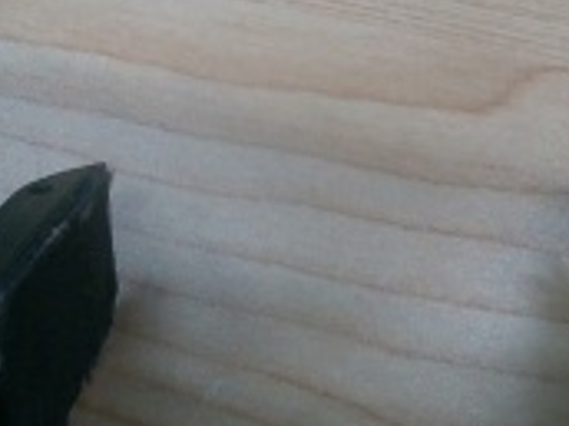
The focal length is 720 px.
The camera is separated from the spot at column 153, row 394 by 100 millimetres.
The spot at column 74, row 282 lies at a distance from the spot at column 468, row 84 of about 76 millimetres.
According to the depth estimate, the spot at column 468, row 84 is 123 millimetres from the camera.
